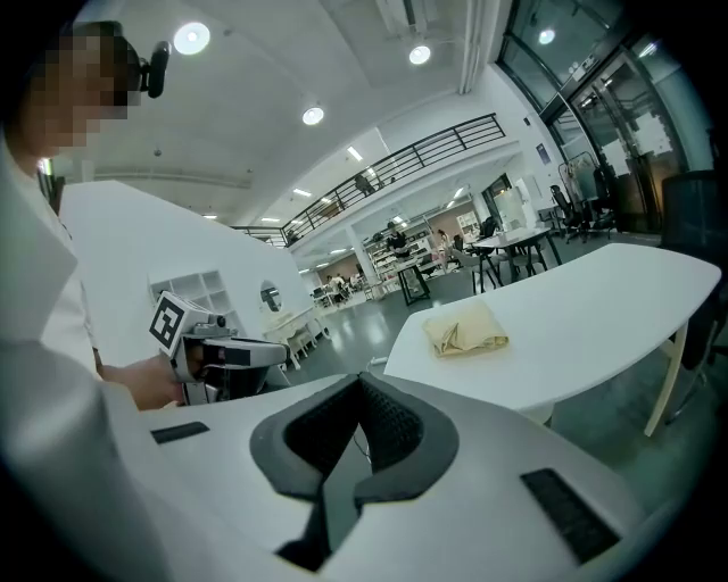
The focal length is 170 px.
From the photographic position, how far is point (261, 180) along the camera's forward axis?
539.1cm

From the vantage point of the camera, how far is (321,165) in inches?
240.01

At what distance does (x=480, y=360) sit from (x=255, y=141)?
6.743 meters

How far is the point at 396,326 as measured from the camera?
2643 mm

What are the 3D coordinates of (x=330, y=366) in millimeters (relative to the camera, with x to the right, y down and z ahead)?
(-418, 1109, 2225)

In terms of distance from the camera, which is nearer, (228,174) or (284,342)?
(284,342)

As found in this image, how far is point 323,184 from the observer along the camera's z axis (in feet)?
24.549

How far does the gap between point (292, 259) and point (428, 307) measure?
318.4 cm

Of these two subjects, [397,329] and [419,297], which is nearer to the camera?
[397,329]

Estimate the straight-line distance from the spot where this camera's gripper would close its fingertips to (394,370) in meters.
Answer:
0.448

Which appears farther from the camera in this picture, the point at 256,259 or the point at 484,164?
the point at 484,164

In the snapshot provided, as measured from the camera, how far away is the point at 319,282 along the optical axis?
7428 millimetres

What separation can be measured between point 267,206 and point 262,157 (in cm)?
217.8

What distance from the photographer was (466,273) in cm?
368.7

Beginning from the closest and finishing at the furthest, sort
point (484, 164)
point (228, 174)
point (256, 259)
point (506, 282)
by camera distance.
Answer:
point (506, 282)
point (256, 259)
point (484, 164)
point (228, 174)

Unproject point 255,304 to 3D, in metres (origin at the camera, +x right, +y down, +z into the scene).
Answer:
(-1.748, 0.294, 2.587)

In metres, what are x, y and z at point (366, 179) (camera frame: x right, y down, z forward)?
(0.192, -3.402, 4.922)

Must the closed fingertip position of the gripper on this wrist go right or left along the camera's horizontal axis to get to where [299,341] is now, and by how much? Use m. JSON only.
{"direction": "left", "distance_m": 1.076}

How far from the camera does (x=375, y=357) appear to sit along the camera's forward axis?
6.562 feet

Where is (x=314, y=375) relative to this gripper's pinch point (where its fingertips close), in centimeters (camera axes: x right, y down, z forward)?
(-61.8, 115.6, 202.2)

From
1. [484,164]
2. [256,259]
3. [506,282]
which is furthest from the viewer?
[484,164]

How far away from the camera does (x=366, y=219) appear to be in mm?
5197

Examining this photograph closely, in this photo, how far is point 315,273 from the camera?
7444mm

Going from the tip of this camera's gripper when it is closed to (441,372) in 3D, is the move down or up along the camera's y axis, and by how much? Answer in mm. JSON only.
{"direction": "down", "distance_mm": 168}

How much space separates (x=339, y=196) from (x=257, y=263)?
3864mm

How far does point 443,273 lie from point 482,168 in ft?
11.039

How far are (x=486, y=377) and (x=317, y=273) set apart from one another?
757.0 centimetres
